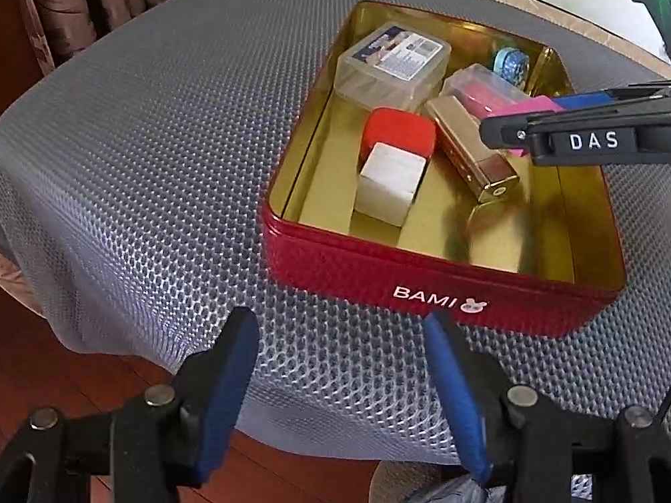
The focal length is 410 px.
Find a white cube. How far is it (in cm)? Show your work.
Location: (389, 178)
Edge pixels: (375, 218), (400, 150)
Size in pixels = √((400 − 375)² + (218 − 150)²) = 72 px
Physical size ≈ 3.9 cm
Depth = focal length × physical size ÷ size in pixels = 410 × 3.9 ÷ 72 = 22.2 cm
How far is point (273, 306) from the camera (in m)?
0.196
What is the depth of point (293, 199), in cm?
22.6
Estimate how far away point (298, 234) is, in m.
0.162
